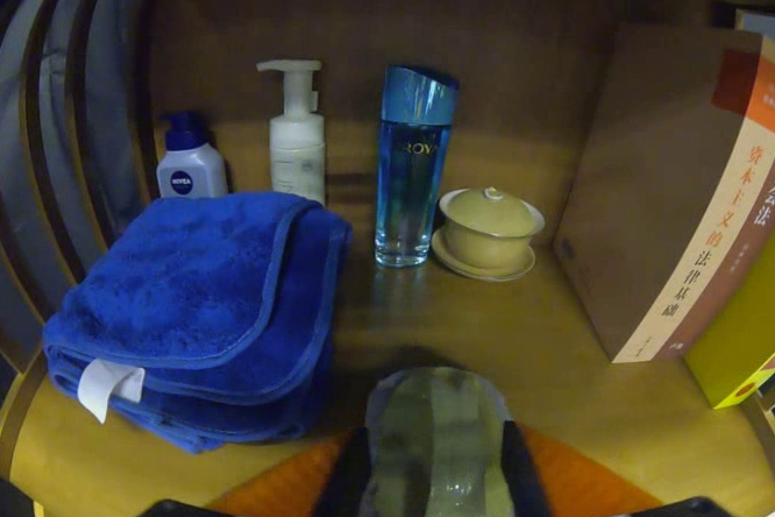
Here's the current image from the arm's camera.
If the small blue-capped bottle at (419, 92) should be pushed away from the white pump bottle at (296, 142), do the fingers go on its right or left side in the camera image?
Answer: left
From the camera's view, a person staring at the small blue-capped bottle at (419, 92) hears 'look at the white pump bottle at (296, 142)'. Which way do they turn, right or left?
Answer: left
